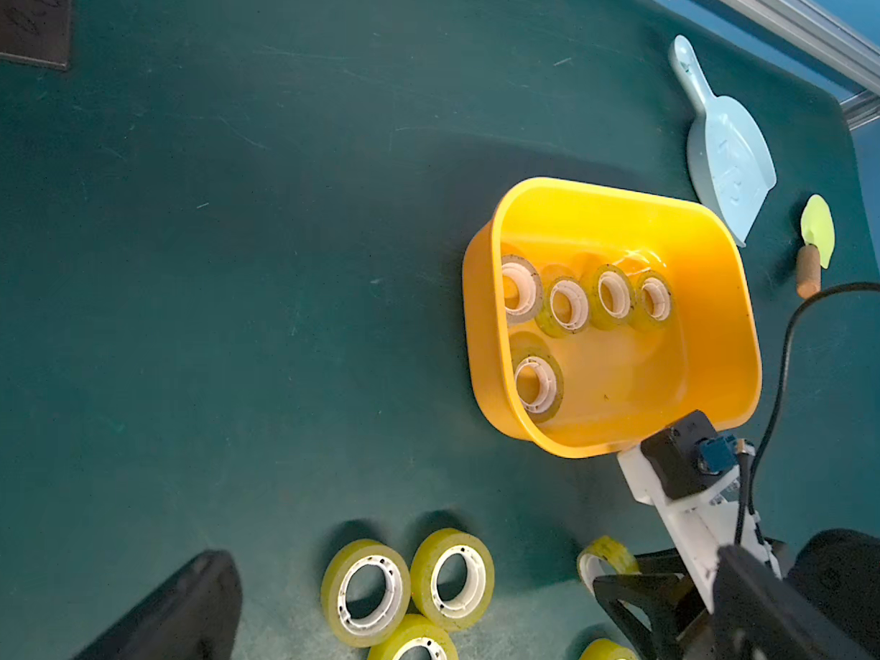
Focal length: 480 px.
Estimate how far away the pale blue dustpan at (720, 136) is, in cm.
46.8
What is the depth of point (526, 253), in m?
0.363
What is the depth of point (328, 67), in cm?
31.9
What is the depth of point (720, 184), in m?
0.492
